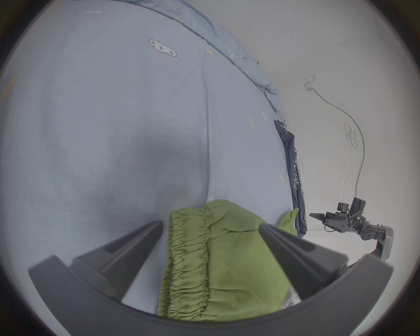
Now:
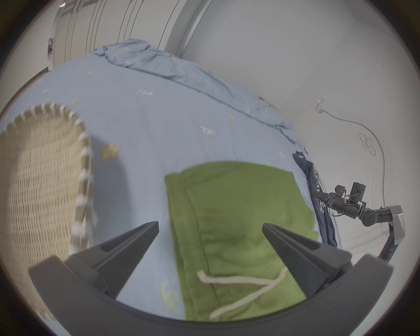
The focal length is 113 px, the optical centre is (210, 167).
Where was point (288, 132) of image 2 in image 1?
[272, 98]
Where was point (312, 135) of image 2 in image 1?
[294, 109]
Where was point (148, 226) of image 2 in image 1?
on the gripper
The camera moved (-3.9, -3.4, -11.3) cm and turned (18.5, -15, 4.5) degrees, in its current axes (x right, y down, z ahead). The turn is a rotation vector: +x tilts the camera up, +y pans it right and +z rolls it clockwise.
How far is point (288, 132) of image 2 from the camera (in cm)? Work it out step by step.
Match in image 1: (272, 98)
Lens distortion: too large to triangulate
Estimated depth ≈ 75.2 cm
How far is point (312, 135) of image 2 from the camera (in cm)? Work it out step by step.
Match in image 1: (294, 109)
Lens distortion: too large to triangulate
Estimated depth ≈ 89.4 cm
